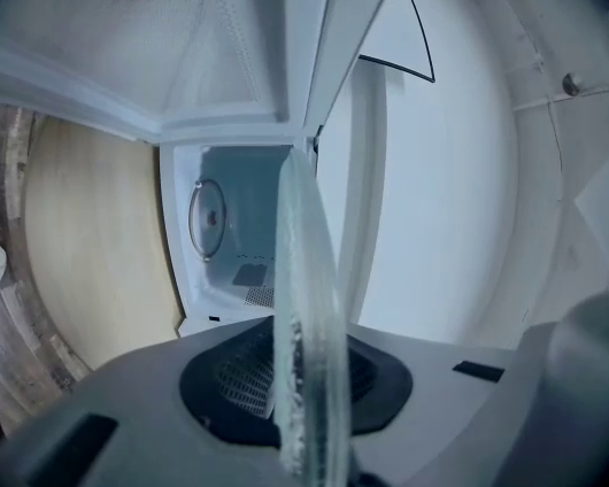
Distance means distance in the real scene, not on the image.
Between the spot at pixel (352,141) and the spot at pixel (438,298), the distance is 1295 mm.
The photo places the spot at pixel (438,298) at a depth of 1150 mm.
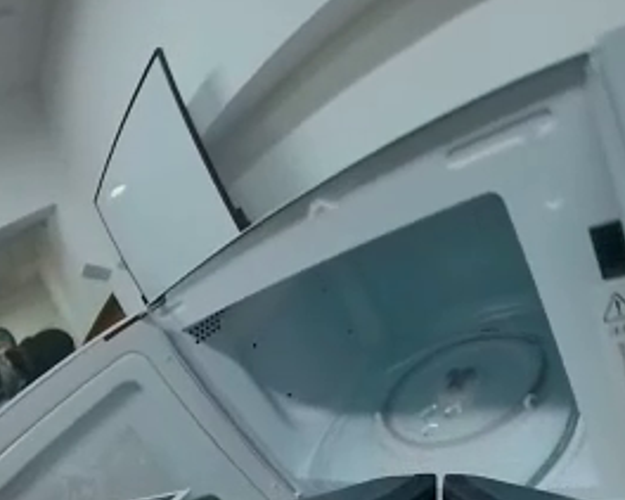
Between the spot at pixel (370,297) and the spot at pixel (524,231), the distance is 388 mm.
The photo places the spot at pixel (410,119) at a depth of 939 mm.
